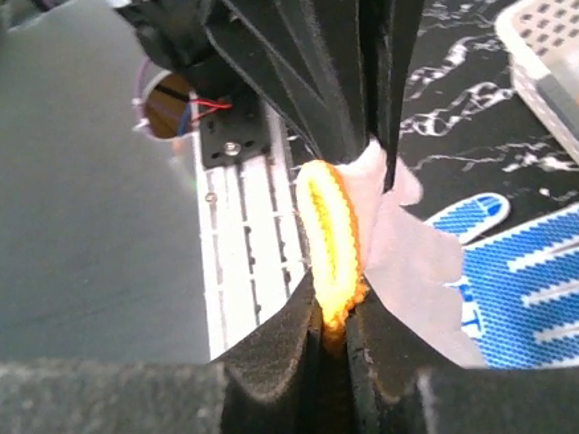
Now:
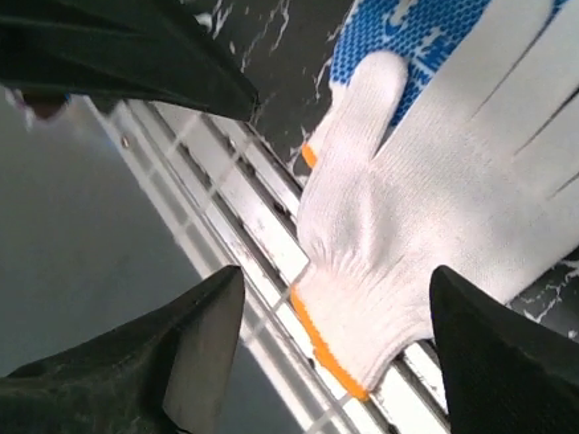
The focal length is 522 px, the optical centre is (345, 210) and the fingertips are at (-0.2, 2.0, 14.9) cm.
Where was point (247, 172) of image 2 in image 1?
[284, 278]
